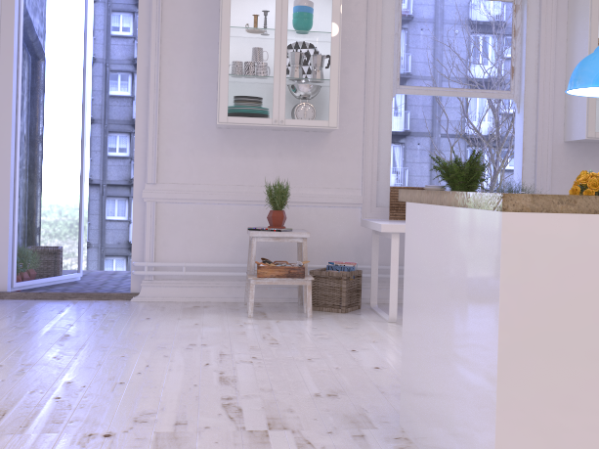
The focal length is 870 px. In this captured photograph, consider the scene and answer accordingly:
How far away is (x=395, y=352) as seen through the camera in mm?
4460

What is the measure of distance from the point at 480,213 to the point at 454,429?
2.08 feet

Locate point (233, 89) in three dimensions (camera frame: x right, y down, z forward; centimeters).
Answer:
(-44, -90, 582)

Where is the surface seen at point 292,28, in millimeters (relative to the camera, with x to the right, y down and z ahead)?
(-46, -1323, 5836)

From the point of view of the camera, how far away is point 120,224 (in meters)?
9.47

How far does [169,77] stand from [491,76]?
2.42 metres

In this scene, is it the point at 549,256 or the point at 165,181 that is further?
the point at 165,181

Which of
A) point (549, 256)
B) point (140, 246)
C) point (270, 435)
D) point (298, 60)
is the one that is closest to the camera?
point (549, 256)

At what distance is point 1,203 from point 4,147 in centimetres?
39

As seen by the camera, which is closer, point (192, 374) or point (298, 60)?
point (192, 374)

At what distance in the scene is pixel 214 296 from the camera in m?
6.23

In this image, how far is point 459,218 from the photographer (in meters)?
2.41

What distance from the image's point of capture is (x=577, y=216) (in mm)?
2078

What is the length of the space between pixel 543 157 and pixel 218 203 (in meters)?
2.47

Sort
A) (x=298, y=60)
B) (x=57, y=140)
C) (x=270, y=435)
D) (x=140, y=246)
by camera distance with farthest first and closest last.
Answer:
(x=57, y=140) > (x=140, y=246) > (x=298, y=60) > (x=270, y=435)

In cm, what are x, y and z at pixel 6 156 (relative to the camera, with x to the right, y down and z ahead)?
(-202, -48, 613)

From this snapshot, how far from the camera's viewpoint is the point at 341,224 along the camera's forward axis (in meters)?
6.34

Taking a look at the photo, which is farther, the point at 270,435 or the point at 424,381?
the point at 270,435

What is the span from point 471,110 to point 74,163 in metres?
4.75

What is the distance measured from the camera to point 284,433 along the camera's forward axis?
9.80 ft

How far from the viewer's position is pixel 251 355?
4.32 metres

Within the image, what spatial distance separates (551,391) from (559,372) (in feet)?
0.17

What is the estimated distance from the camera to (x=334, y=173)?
20.7ft
